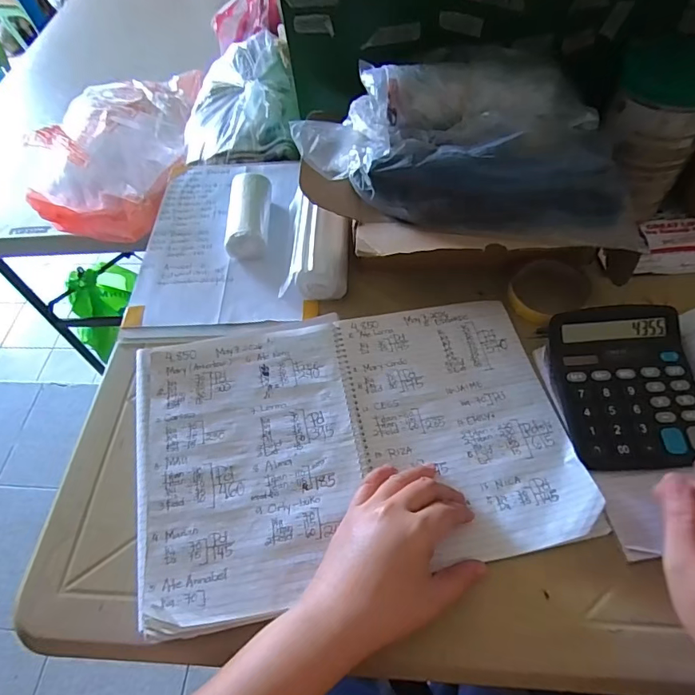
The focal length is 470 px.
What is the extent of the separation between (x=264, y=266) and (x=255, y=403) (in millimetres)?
188

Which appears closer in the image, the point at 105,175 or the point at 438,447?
the point at 438,447

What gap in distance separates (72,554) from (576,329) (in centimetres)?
48.9

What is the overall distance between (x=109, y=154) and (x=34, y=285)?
4.875ft

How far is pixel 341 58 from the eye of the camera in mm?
538

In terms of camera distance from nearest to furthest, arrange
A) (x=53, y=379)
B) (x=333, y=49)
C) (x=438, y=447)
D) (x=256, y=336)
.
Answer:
(x=438, y=447) → (x=256, y=336) → (x=333, y=49) → (x=53, y=379)

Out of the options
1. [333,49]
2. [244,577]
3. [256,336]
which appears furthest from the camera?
[333,49]

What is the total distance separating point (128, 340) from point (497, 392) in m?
0.39

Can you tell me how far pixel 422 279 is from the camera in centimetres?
55.2

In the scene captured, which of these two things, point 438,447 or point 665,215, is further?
point 665,215

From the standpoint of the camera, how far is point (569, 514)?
1.232 feet

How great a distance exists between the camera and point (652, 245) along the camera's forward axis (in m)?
0.53

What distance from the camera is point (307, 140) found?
48.3 centimetres

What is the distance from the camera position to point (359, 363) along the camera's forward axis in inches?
18.20

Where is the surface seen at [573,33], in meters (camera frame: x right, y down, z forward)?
(0.249, -0.345, 0.511)

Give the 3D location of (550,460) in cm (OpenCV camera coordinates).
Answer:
(17.9, 9.9, 40.9)

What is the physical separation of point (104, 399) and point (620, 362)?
19.54 inches

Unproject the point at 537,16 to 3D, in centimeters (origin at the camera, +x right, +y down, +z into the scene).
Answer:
(20.6, -35.9, 50.4)

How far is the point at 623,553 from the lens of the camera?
36.4 cm

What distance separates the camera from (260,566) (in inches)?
14.31

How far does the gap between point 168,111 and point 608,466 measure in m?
0.97

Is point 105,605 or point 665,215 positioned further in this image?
point 665,215

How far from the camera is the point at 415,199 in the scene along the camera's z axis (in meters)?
0.46
